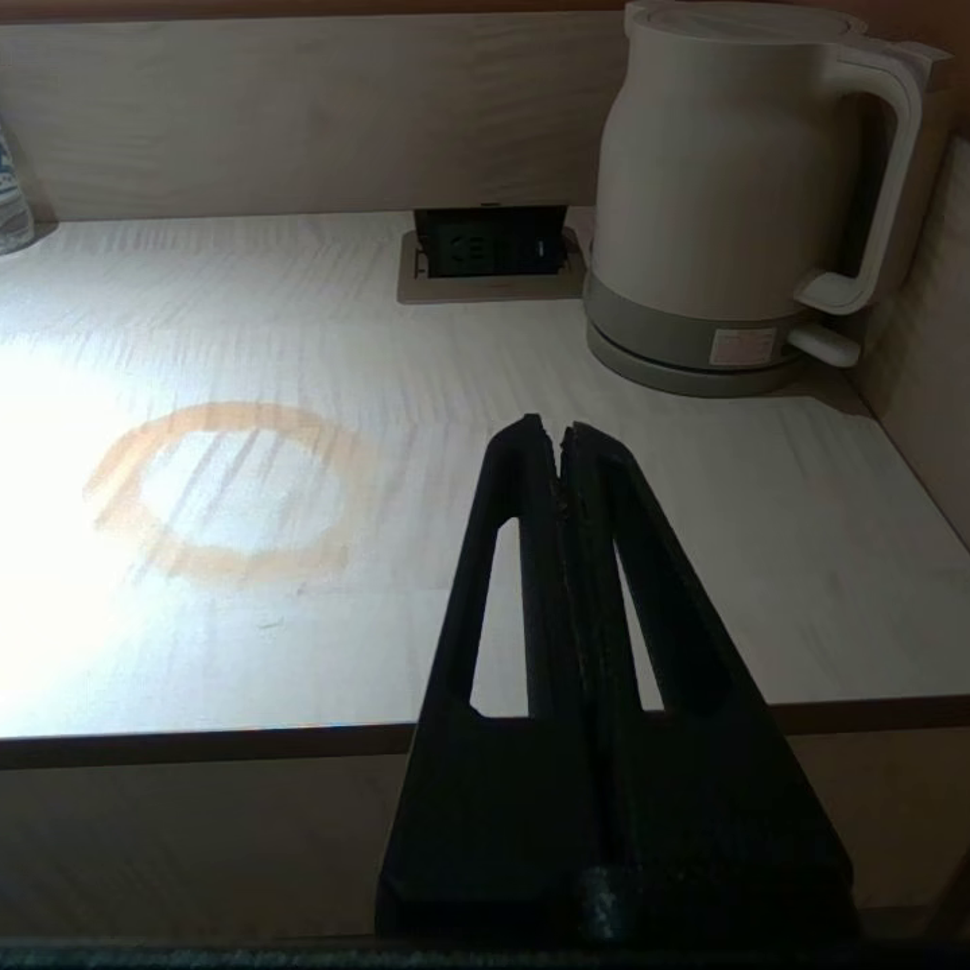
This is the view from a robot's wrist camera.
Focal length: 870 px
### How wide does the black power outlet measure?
0.052 m

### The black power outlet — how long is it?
0.105 m

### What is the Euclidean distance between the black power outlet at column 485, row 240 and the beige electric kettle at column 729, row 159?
0.244 m

